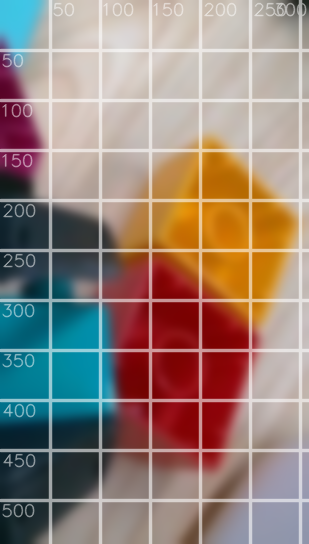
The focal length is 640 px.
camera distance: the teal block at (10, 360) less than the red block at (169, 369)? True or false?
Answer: true
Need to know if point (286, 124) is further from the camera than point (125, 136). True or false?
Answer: true
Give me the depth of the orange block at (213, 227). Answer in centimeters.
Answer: 15 centimetres
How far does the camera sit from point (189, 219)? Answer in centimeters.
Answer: 14 centimetres
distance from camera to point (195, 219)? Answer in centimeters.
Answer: 14 centimetres
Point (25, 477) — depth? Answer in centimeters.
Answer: 7 centimetres
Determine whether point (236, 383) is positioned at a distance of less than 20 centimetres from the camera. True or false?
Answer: true
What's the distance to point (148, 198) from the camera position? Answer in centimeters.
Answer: 15 centimetres
